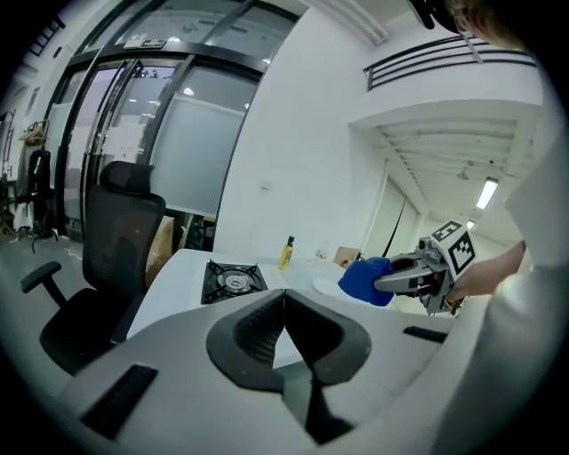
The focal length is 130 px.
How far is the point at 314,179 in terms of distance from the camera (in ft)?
4.71

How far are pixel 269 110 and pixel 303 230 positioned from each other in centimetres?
132.3

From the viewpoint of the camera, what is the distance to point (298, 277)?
2.358ft

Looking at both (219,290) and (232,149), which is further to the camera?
(232,149)

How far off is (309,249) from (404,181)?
2801mm

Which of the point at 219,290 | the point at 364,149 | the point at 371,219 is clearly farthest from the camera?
the point at 371,219

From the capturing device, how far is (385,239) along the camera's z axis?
9.459 feet

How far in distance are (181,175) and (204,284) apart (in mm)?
1422

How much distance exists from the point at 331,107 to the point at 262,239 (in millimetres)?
1756

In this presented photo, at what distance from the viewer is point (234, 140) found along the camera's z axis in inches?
51.43

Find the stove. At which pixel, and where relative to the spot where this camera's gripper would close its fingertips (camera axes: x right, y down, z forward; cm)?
(233, 280), offset (-18.1, 13.7, 32.1)

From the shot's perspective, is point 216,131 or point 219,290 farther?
point 216,131

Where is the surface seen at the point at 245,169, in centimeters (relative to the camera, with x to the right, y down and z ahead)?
(-34.2, -51.3, 114.6)

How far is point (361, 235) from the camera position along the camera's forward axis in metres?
2.09

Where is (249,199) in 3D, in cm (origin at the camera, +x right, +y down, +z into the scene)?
(-32.2, -24.7, 123.6)

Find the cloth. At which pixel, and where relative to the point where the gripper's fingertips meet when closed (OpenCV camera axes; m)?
(366, 280), offset (0.139, 0.044, 0.096)

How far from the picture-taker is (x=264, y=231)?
1.38 meters

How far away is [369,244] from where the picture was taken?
8.476 feet

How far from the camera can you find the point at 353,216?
6.110 feet
